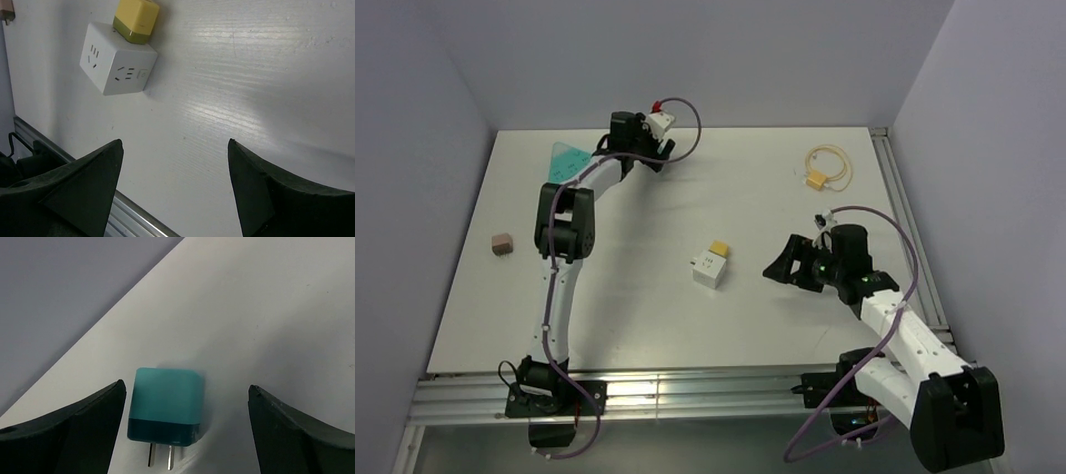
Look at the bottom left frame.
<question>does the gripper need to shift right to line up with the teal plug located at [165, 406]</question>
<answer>No</answer>
